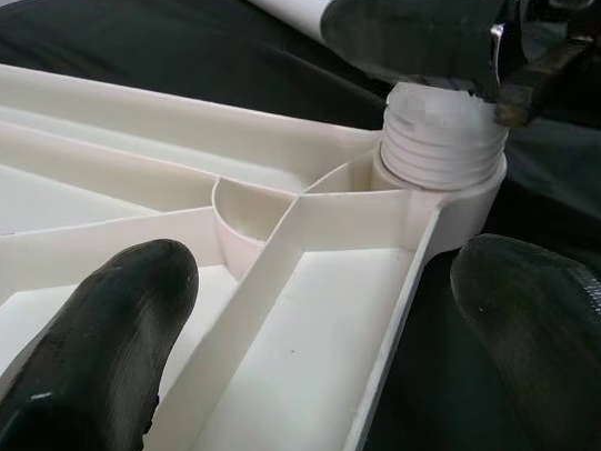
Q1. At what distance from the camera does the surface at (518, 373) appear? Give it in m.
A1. 0.077 meters

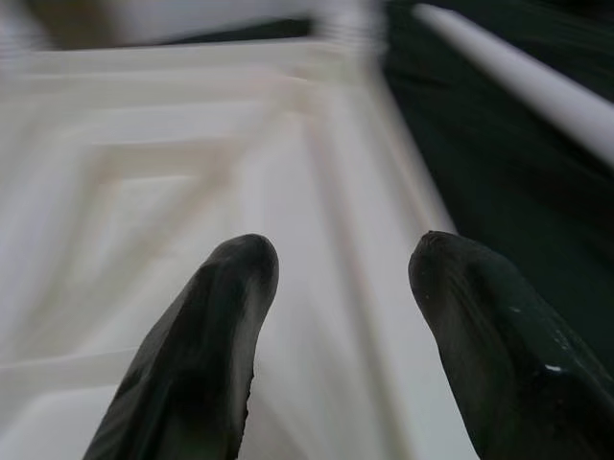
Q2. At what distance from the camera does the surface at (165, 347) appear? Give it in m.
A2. 0.061 meters

